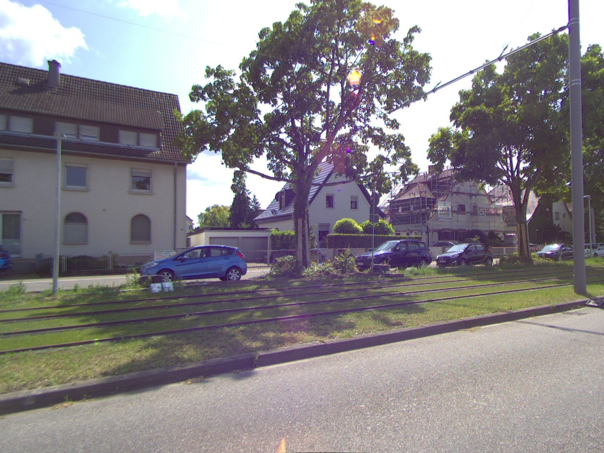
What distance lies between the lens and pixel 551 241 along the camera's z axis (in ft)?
153

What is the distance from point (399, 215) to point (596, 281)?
102 feet

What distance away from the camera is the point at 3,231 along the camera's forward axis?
69.6 feet

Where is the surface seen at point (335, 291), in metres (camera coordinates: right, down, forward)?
(0.99, 1.84, 10.84)

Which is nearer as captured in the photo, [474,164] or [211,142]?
[211,142]

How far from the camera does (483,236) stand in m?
38.8

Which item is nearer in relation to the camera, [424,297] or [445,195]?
[424,297]

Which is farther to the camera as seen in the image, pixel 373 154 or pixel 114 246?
pixel 114 246

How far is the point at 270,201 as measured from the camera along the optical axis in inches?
1588

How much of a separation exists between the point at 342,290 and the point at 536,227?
4779 cm

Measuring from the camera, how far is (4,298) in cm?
1039

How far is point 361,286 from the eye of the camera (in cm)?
1193

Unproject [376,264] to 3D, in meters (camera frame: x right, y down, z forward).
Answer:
(3.41, 1.64, 16.70)

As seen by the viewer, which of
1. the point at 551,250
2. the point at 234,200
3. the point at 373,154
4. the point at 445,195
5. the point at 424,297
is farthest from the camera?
the point at 234,200

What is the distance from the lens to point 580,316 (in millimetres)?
6897

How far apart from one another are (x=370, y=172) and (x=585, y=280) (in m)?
9.72

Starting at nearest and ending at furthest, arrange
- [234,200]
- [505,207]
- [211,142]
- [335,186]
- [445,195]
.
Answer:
[211,142] < [335,186] < [445,195] < [505,207] < [234,200]

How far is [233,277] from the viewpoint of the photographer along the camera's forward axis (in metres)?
14.4

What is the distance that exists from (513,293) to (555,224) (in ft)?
153

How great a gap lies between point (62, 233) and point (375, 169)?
1801 centimetres

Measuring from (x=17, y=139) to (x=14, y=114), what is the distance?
2.04m

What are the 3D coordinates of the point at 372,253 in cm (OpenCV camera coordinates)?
(351, 128, 1812)

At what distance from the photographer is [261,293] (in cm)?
1055
